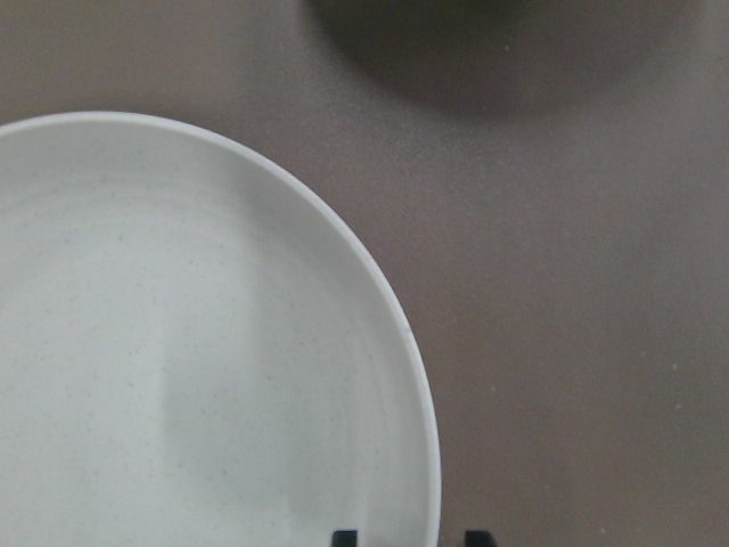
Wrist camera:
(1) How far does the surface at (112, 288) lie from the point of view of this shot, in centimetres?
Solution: 16.8 cm
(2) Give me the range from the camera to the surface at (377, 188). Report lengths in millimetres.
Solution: 174 mm
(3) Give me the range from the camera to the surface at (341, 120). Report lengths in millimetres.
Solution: 177 mm
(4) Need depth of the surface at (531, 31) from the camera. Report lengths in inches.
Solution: 6.9 in
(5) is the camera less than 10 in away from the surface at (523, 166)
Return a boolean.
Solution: true
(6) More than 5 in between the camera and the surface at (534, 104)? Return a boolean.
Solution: true
